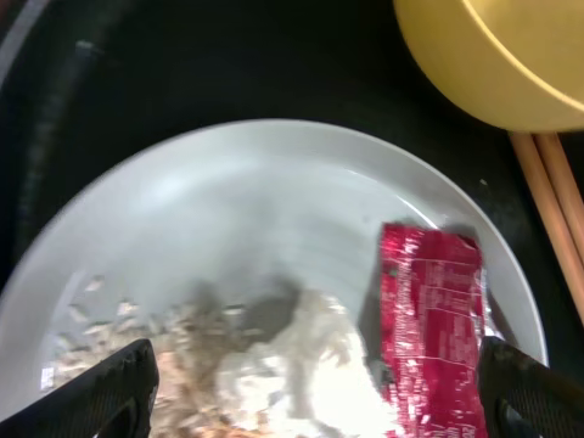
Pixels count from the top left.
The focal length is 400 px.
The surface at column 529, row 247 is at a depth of 6 in.
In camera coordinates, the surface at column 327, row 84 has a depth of 6 in.
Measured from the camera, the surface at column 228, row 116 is 6 in away.
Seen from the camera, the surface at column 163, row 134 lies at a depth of 6 in.
